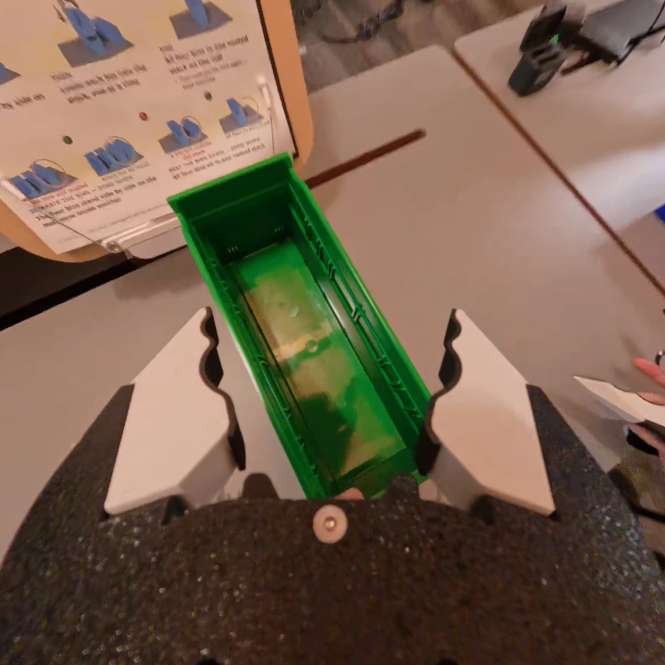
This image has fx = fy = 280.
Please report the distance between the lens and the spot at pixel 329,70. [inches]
58.4 in
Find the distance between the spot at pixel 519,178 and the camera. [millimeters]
485 mm
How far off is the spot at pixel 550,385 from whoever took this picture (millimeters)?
401 mm
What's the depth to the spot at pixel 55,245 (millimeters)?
288 mm
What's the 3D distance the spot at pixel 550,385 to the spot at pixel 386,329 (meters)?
0.343 m
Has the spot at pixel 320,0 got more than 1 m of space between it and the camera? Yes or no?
Yes
